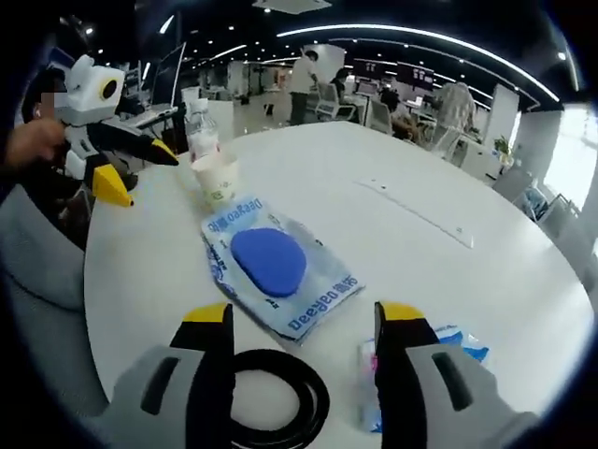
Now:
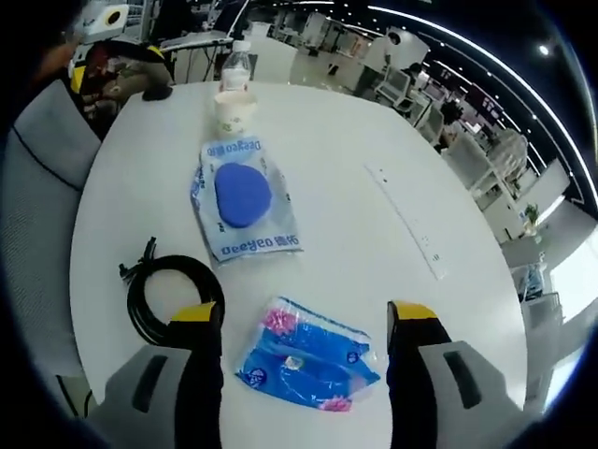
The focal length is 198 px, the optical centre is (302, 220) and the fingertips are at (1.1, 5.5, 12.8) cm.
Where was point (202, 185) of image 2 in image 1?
[223, 266]
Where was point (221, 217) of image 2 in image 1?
[264, 292]
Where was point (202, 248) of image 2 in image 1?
[263, 335]
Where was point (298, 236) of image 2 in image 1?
[352, 274]
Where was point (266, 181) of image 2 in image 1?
[288, 236]
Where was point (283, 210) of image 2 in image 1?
[322, 257]
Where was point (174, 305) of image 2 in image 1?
[269, 411]
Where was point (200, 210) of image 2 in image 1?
[237, 295]
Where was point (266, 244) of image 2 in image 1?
[332, 298]
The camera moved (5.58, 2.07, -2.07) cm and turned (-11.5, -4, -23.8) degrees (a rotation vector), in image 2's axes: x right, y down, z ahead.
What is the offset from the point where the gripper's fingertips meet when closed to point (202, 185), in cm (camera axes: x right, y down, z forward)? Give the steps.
Same point in image 1: (223, 266)
Lens distortion: too large to triangulate
Estimated depth ~ 24.8 cm
Right of the camera ~ -14.1 cm
Down from the camera ~ -4.9 cm
Offset = (right, down, depth) - fingertips = (-14.1, -4.9, 24.8) - (1.1, 5.5, 12.8) = (-15.2, -10.4, 12.0) cm
Between the fingers? no
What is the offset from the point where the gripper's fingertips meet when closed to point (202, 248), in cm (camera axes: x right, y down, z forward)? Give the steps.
Same point in image 1: (263, 335)
Lens distortion: significant, but it mostly cancels in the depth
Without the rotation = (263, 335) rotated by (11.5, 4, 23.8) degrees = (248, 267)
Shift in x = 248 - 202 = 46 px
Pixels from centre = 248 - 302 = -54 px
Depth = (focal length * move right - pixels from centre * move ahead) / shift = (198 * 5.58 - (-54) * (-2.07)) / 46 = (1104.84 - 111.78) / 46 = 993.06 / 46 = 21.6 cm
Right of the camera ~ -12.2 cm
Down from the camera ~ 3.3 cm
Offset = (right, down, depth) - fingertips = (-12.2, 3.3, 21.6) - (1.1, 5.5, 12.8) = (-13.3, -2.2, 8.8) cm
Between the fingers? no
